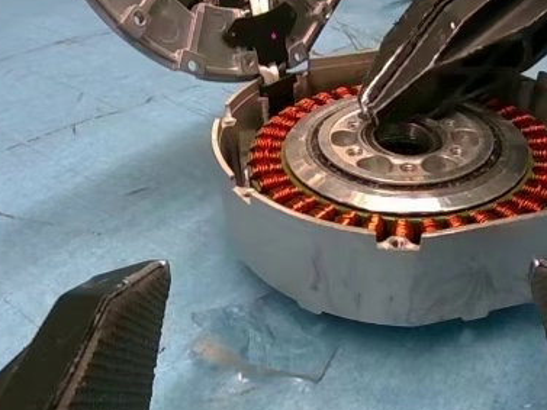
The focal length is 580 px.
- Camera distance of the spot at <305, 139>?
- 14.6 cm
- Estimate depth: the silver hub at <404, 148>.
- 14.6 cm
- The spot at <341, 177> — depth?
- 13.0 cm
